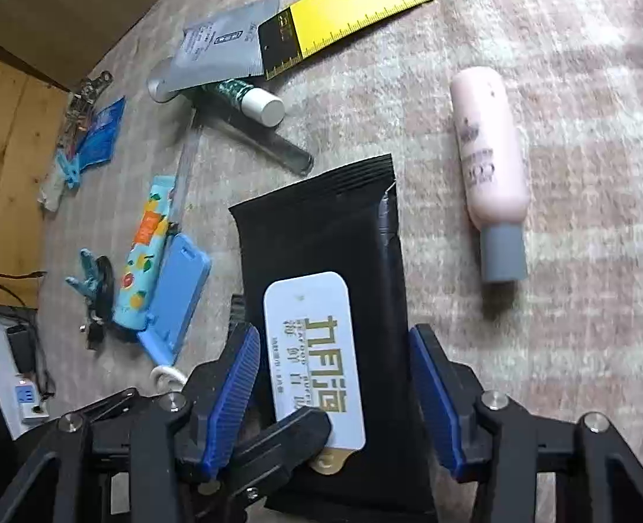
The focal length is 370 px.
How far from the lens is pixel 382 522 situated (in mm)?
111

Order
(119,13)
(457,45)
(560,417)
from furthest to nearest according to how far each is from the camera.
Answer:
(119,13), (457,45), (560,417)

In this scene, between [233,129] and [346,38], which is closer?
[346,38]

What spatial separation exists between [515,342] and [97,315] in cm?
27.9

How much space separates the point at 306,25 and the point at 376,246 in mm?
131

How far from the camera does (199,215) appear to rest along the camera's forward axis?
20.1 cm

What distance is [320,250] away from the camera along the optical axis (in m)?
0.131

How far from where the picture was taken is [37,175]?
1.376 feet

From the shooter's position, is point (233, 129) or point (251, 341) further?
point (233, 129)

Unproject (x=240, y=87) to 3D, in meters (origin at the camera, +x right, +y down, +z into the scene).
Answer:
(-0.044, -0.091, 0.174)

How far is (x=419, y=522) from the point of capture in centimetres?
10.5

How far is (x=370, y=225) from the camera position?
0.121 meters

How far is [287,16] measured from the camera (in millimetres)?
172

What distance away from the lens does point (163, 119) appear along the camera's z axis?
0.792 ft

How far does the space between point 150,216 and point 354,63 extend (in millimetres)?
161

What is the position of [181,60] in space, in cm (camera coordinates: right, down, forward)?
(-8.9, -12.3, 18.9)

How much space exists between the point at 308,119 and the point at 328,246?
7.1 centimetres

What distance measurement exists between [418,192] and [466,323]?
0.052 metres

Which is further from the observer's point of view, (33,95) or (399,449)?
(33,95)

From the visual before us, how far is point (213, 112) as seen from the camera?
0.203 metres

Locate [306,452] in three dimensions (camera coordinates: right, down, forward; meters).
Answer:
(-0.005, 0.067, 0.115)

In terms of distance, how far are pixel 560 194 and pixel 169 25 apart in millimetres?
350

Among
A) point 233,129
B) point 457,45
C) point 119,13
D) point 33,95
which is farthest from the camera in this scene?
point 33,95
